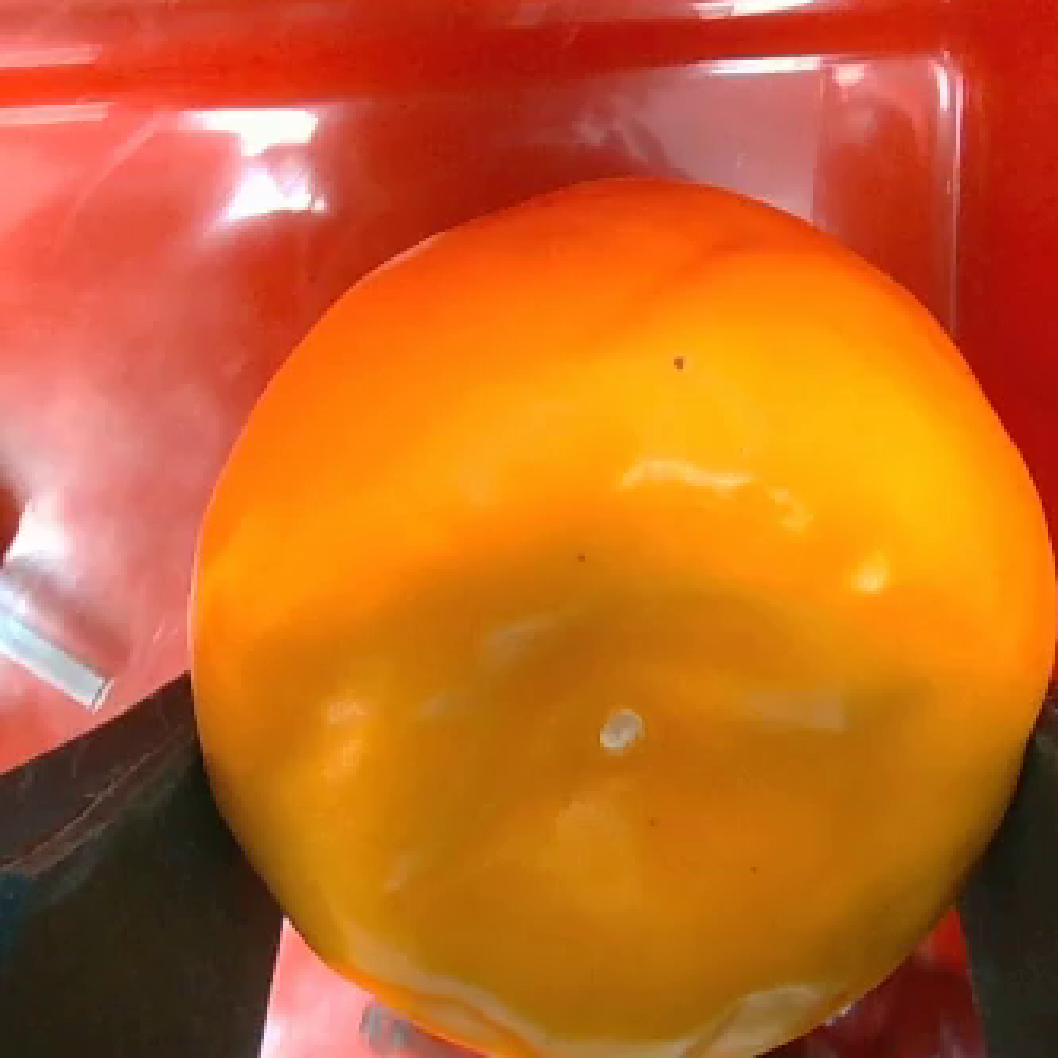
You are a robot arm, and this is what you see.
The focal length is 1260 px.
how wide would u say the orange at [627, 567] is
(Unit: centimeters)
7.2 cm, roughly.
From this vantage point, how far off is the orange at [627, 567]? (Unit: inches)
That's 3.6 in.
